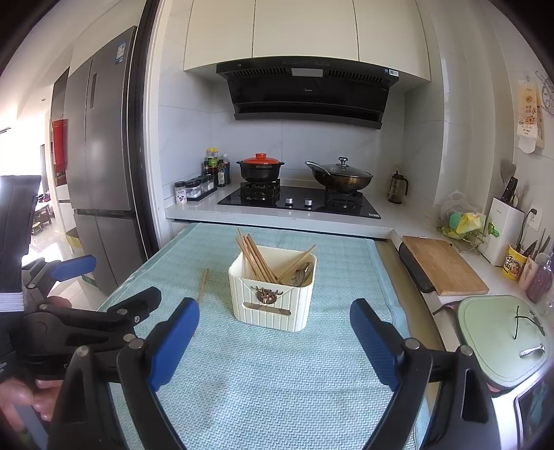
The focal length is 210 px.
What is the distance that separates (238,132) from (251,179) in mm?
444

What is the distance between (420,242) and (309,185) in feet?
2.705

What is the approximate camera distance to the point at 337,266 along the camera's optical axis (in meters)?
0.630

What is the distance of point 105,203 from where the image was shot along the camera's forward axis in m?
0.920

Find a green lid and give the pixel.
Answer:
(502,339)

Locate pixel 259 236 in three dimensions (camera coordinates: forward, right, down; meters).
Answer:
(0.793, -0.052, -0.012)

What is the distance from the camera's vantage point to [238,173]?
136.3cm

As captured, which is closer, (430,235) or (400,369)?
(400,369)

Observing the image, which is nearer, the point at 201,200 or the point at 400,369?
the point at 400,369

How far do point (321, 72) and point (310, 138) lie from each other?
45.3 cm

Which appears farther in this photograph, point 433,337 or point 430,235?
point 430,235

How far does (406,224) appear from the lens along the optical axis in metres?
0.798

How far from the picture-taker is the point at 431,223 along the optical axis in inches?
30.90

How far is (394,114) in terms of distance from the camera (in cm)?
99.4

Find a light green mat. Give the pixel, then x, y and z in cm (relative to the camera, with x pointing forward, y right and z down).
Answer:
(259,380), at (31.0, -2.4, 24.4)

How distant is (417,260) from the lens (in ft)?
1.719

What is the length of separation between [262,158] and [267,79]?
0.455 m

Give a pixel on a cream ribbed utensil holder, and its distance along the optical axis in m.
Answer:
(274, 294), 0.369 m

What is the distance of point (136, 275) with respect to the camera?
1.782 feet

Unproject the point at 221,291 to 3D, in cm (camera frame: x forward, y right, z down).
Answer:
(51.7, -13.3, 13.3)
